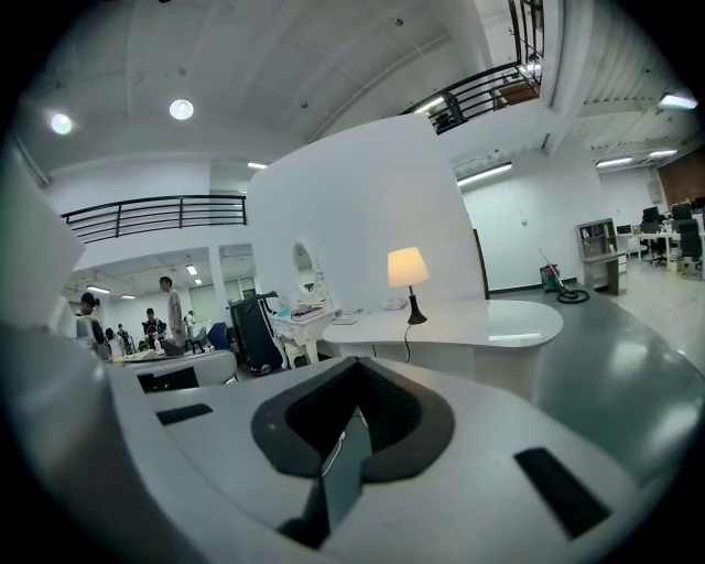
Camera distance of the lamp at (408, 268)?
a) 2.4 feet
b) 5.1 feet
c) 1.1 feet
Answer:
a
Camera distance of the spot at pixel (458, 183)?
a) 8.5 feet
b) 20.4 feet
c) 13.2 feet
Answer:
a
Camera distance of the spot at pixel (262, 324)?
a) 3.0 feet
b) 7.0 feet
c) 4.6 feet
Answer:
b
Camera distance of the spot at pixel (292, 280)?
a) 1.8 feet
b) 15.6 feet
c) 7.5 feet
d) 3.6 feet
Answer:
c
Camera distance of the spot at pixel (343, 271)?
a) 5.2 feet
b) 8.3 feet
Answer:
a
